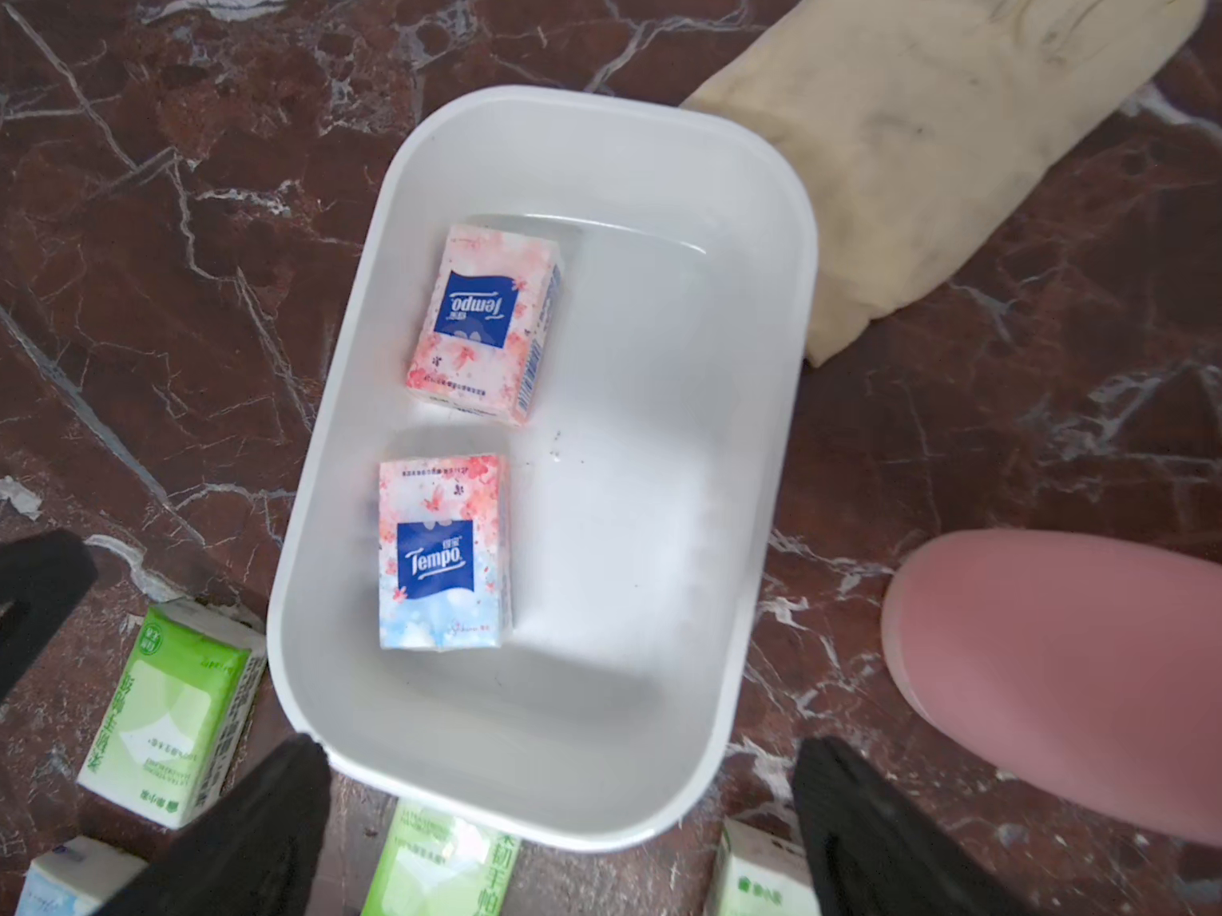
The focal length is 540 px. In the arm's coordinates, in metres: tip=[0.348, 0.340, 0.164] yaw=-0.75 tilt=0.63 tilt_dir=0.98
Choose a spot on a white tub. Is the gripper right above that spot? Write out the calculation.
White tub: pixel (559, 736)
Where the gripper would land: (601, 624)
Error right in the image: about -0.018 m
Error up in the image: about -0.043 m
Image right, in the arm's axes = (cos(yaw), sin(yaw)) = (cos(-0.75), sin(-0.75)) = (0.732, -0.682)
Image up, in the arm's axes = (-sin(yaw), cos(yaw)) = (0.682, 0.732)
Move = error right * image right + error up * image up = -0.018 * (0.732, -0.682) + (-0.043) * (0.682, 0.732) = (-0.043, -0.019) m
Goal = tip + move = (0.348, 0.340) + (-0.043, -0.019) = (0.305, 0.321) m
Length of the move = sqrt((-0.043)^2 + (-0.019)^2) = 0.047 m
Lined up (within 0.02 m)? 0.047 >= 0.02, so no
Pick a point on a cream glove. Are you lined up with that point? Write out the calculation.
Cream glove: pixel (926, 81)
Where the gripper would land: (601, 624)
Error right in the image: about 0.155 m
Error up in the image: about 0.236 m
Image right, in the arm's axes = (cos(yaw), sin(yaw)) = (cos(-0.75), sin(-0.75)) = (0.732, -0.682)
Image up, in the arm's axes = (-sin(yaw), cos(yaw)) = (0.682, 0.732)
Move = error right * image right + error up * image up = 0.155 * (0.732, -0.682) + 0.236 * (0.682, 0.732) = (0.274, 0.067) m
Goal = tip + move = (0.348, 0.340) + (0.274, 0.067) = (0.622, 0.407) m
Length of the move = sqrt(0.274^2 + 0.067^2) = 0.282 m
Lined up (within 0.02 m)? 0.282 >= 0.02, so no
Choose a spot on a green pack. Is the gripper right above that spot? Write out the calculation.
Green pack: pixel (447, 862)
Where the gripper would land: (601, 624)
Error right in the image: about -0.060 m
Error up in the image: about -0.083 m
Image right, in the arm's axes = (cos(yaw), sin(yaw)) = (cos(-0.75), sin(-0.75)) = (0.732, -0.682)
Image up, in the arm's axes = (-sin(yaw), cos(yaw)) = (0.682, 0.732)
Move = error right * image right + error up * image up = -0.060 * (0.732, -0.682) + (-0.083) * (0.682, 0.732) = (-0.101, -0.020) m
Goal = tip + move = (0.348, 0.340) + (-0.101, -0.020) = (0.247, 0.320) m
Length of the move = sqrt((-0.101)^2 + (-0.020)^2) = 0.103 m
Lined up (within 0.02 m)? 0.103 >= 0.02, so no
